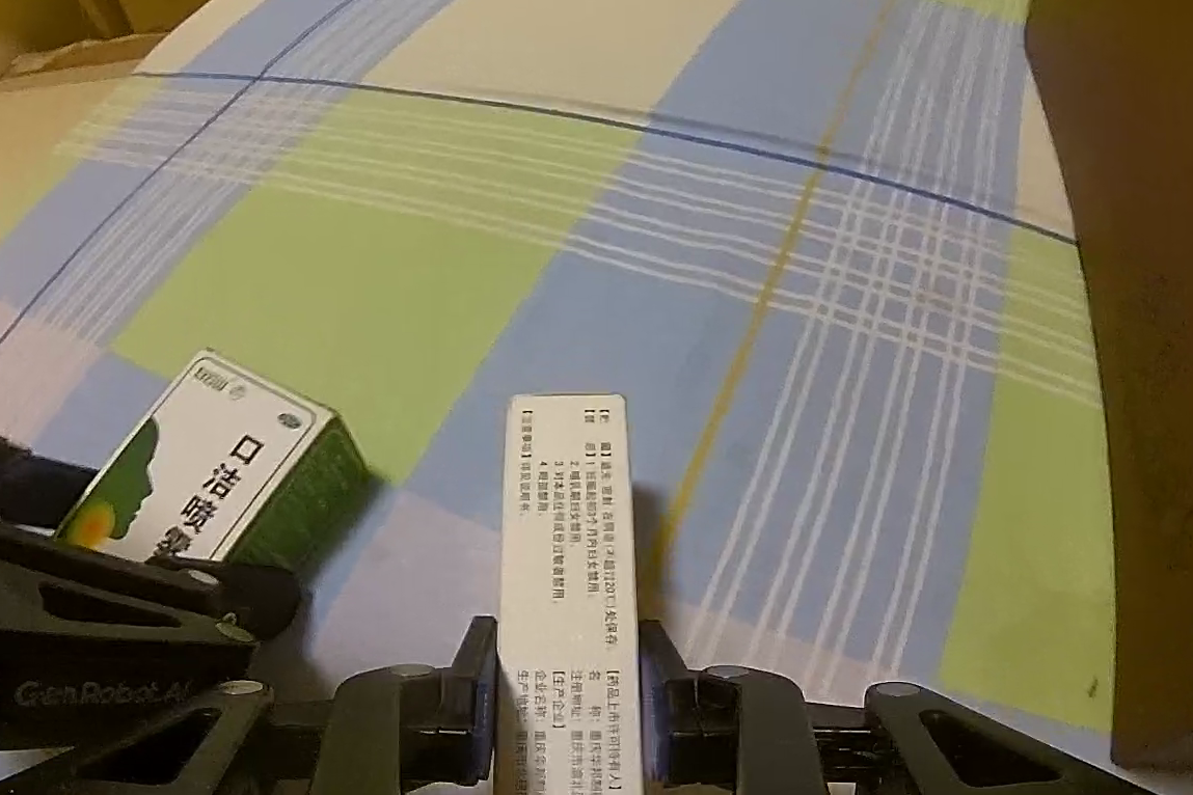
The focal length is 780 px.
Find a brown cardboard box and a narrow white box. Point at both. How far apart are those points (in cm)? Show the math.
Brown cardboard box: pixel (1192, 356), depth ≈ 13.6 cm
Narrow white box: pixel (568, 565), depth ≈ 13.4 cm
Gap across the image ≈ 15.1 cm
Depth gap = 13.6 - 13.4 = 0.2 cm
Distance = √(gap across the image² + depth gap²) = √(15.1² + 0.2²) = 15.1 cm
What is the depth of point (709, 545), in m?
0.19
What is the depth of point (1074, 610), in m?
0.16
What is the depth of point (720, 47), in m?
0.31
